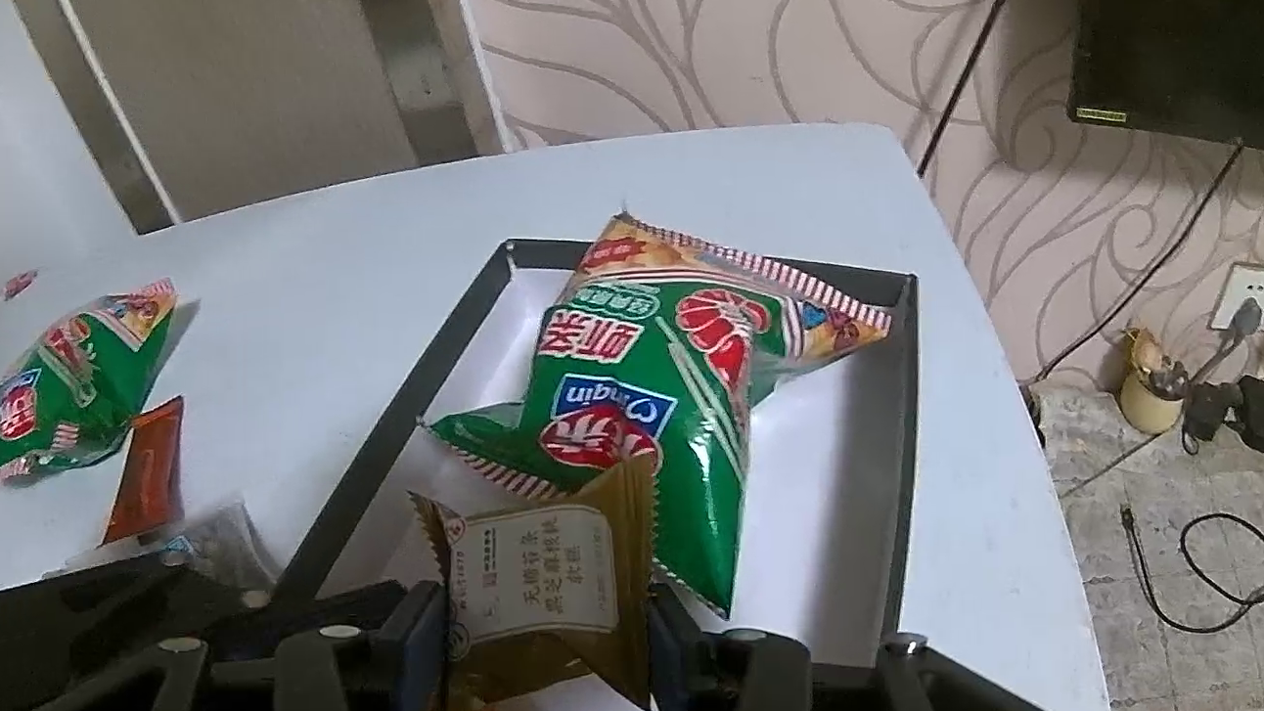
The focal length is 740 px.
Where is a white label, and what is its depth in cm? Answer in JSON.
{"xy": [542, 568], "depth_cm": 13.2}
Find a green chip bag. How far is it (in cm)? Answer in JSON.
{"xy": [64, 410], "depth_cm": 31.6}
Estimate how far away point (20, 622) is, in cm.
16.1
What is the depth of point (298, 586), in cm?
22.6
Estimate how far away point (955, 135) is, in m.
0.485
